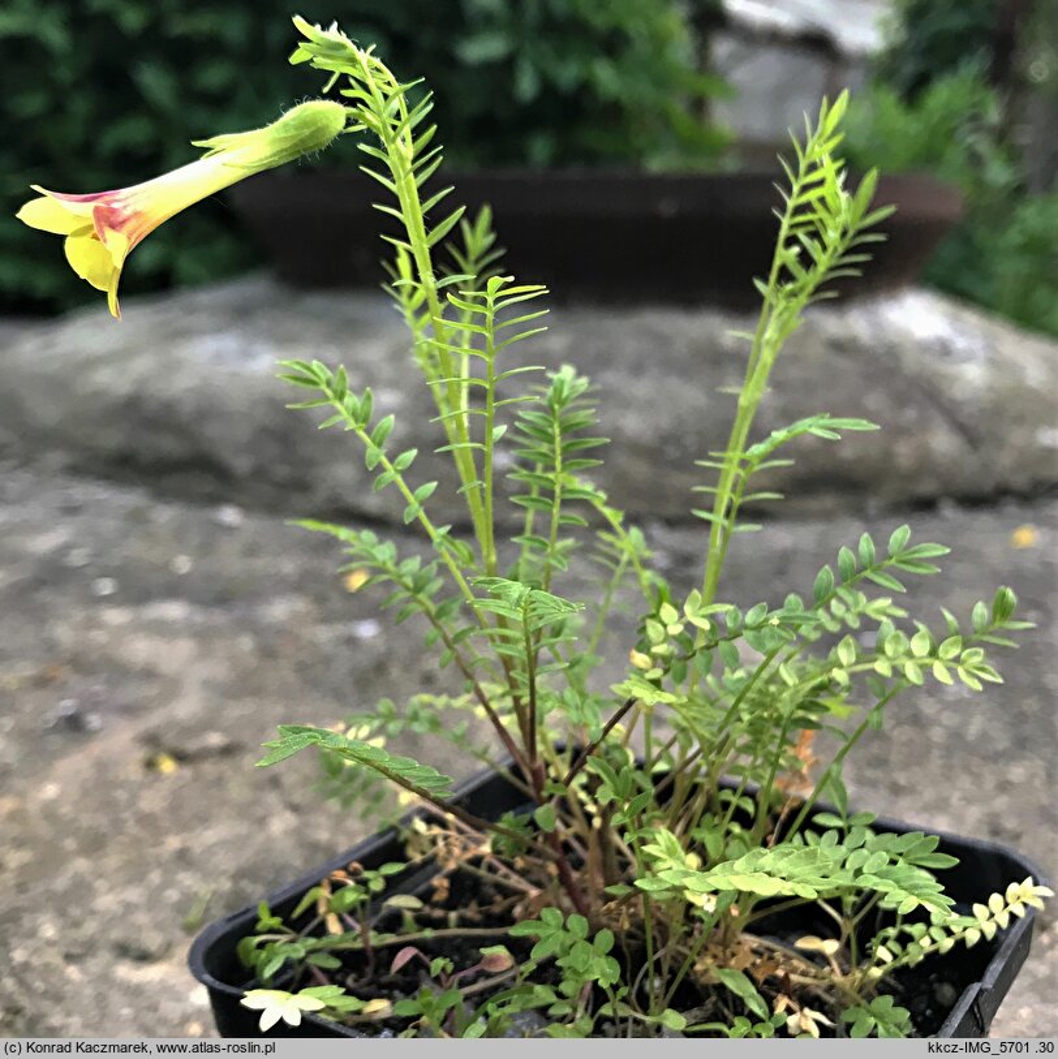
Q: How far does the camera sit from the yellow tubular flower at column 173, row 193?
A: 8.5in.
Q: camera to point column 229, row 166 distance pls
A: 8.5in.
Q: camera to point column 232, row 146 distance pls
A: 8.6in.
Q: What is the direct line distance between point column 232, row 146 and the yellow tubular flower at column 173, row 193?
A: 0.4in.
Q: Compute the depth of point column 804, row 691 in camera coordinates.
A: 10.0in.
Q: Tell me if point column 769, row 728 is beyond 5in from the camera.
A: Yes.
